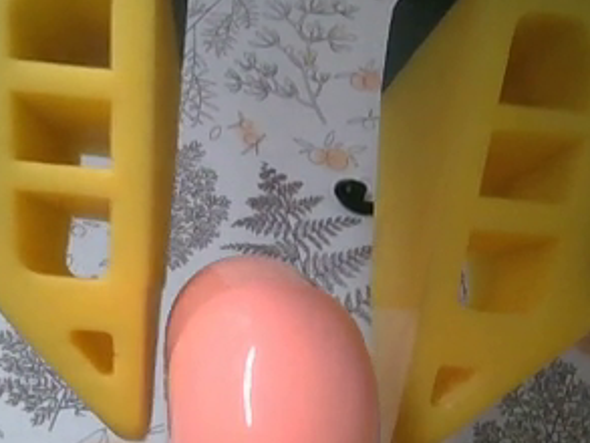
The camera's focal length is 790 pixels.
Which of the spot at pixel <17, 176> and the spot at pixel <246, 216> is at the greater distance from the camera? The spot at pixel <246, 216>.
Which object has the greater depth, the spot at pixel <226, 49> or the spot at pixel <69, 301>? The spot at pixel <226, 49>.
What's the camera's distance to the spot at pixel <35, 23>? About 3.4 in.
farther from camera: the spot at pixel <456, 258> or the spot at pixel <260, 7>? The spot at pixel <260, 7>.
